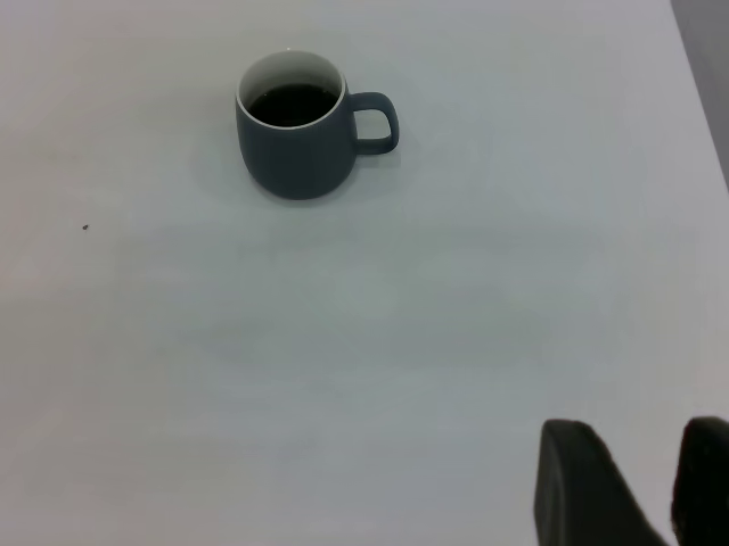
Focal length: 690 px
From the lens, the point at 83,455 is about 18.3 in away.
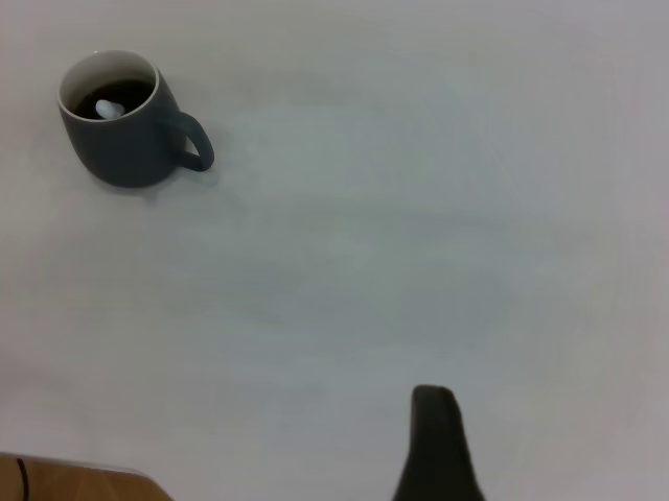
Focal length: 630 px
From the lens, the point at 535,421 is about 18.3 in away.
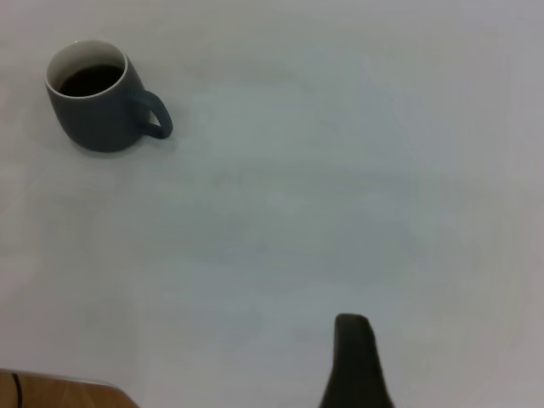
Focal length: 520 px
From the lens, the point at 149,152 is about 22.3 in away.
